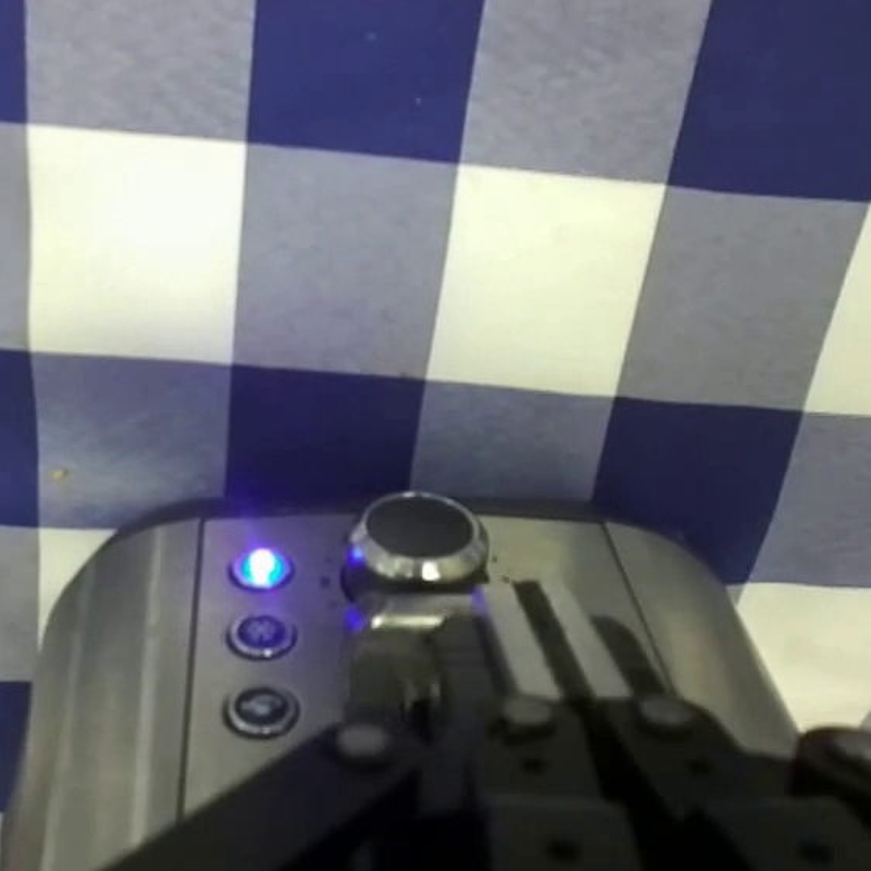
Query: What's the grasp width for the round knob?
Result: 2.4 centimeters.
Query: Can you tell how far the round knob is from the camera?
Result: 20.3 centimeters.
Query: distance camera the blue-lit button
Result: 21.5 centimeters.
